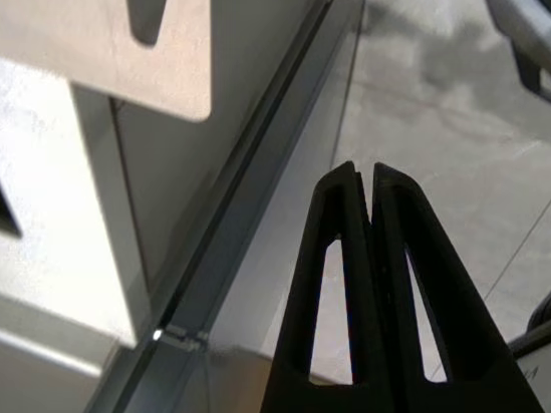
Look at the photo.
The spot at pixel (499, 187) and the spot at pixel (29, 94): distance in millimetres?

1218 millimeters

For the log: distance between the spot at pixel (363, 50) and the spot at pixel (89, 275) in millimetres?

853 millimeters

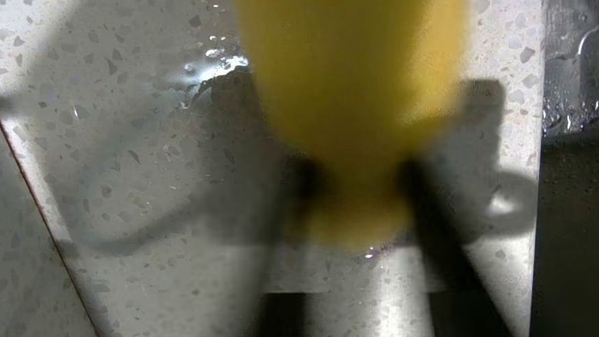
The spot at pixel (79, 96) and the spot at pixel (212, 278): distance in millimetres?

70 millimeters

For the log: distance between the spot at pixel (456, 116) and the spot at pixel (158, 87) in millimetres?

85 millimeters

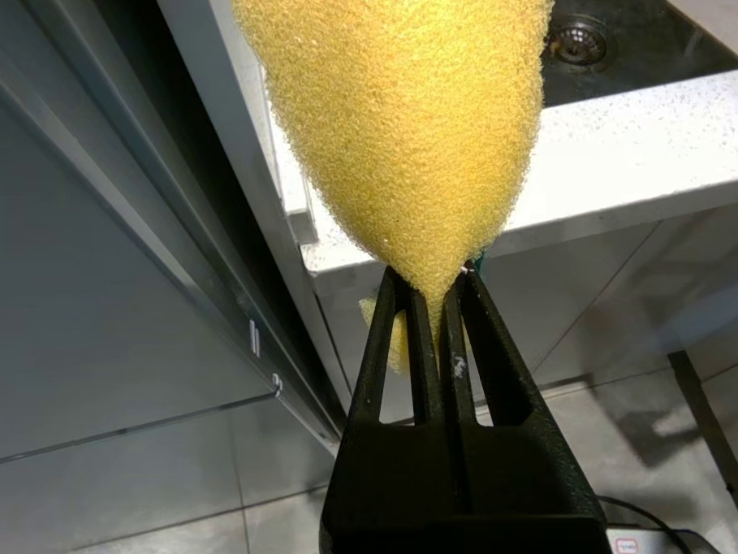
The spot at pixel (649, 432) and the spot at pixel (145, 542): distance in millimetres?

1065 millimeters

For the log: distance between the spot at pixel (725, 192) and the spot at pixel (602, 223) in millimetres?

99 millimeters

